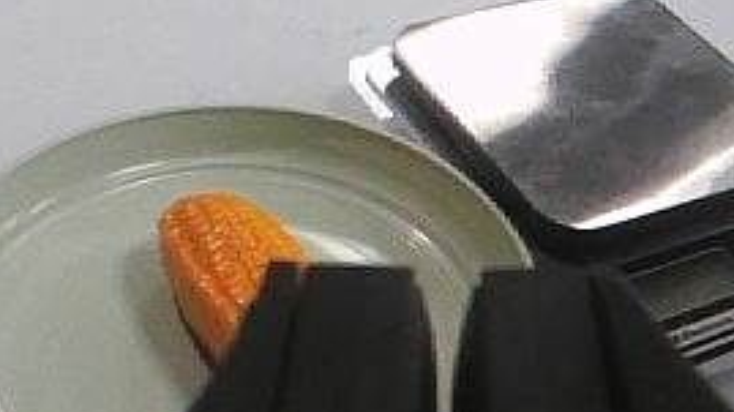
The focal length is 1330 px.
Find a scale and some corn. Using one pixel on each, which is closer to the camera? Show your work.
Scale: at (631, 151), depth ≈ 50.7 cm
Corn: at (219, 238), depth ≈ 43.0 cm
Depths: 43.0 < 50.7
Closer to the camera: corn
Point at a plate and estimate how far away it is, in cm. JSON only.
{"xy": [61, 369], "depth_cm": 41.8}
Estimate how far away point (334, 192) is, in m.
0.506
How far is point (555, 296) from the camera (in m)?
0.110
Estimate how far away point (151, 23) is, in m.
0.609
